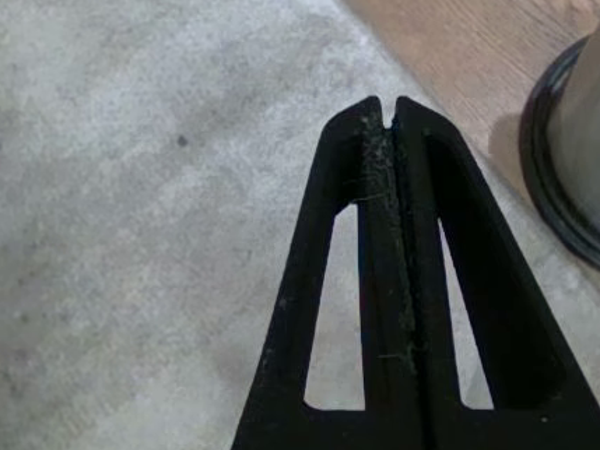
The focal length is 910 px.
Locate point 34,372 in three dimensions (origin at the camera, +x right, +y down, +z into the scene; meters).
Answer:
(-0.209, 0.116, 0.724)

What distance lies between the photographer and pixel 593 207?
681 mm

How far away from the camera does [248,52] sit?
79.7 cm

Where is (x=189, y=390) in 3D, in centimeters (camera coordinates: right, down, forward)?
(-8.6, 12.9, 71.6)

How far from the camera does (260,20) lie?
31.73 inches

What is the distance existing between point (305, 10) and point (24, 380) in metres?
0.39

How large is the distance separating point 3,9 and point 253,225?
309 millimetres

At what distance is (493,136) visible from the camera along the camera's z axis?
2.521ft

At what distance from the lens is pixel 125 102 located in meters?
0.79

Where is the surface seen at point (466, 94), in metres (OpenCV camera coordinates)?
(0.144, -0.113, 0.782)

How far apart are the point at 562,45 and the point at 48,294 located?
1.602 feet

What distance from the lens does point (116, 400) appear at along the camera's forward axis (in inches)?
28.18

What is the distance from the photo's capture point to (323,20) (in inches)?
31.68

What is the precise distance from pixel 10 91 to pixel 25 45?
46 millimetres

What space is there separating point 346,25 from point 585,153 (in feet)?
0.85

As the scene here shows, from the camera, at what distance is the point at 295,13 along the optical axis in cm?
80.7

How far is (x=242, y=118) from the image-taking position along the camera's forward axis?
78.0 cm

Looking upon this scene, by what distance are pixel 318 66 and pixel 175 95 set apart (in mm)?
127
